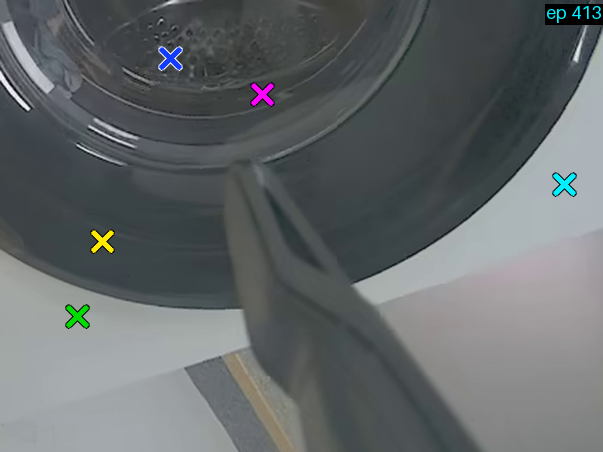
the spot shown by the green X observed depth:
56.9 cm
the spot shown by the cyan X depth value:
52.4 cm
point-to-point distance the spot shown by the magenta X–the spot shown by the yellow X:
15.3 cm
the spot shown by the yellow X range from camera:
48.4 cm
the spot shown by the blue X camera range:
46.8 cm
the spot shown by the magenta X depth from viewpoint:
47.7 cm
